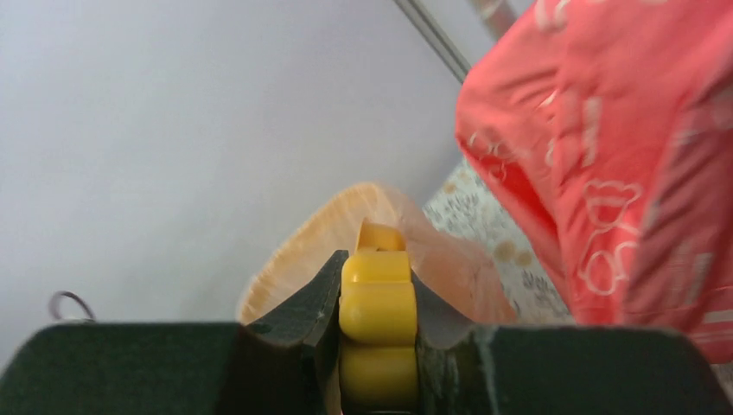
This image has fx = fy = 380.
<question>Find the depth of pixel [537, 20]. Use millimetres. No need to be exact. Reply in plain English.</question>
<answer>I'd estimate 158 mm.</answer>
<question>Could you work out the distance between pixel [691, 143] and pixel [386, 19] in millimetres? No need to be exact. Reply in plain English.</question>
<answer>Estimated: 674 mm.</answer>
<question>Let me know the depth of pixel [296, 284]. Use millimetres. No need to be exact. Reply in plain English.</question>
<answer>Somewhere near 485 mm.</answer>
<question>What's nearer the camera in this picture, pixel [470, 21] or pixel [326, 389]? Reply in plain English.</question>
<answer>Pretty sure it's pixel [326, 389].</answer>
